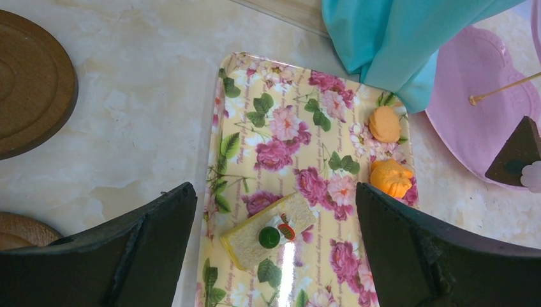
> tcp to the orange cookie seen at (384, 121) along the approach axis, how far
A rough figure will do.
5 inches
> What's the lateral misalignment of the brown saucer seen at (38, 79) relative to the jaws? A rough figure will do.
6 inches to the left
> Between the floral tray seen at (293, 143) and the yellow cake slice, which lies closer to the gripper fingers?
the yellow cake slice
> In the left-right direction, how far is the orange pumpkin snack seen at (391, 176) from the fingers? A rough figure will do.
4 inches to the right
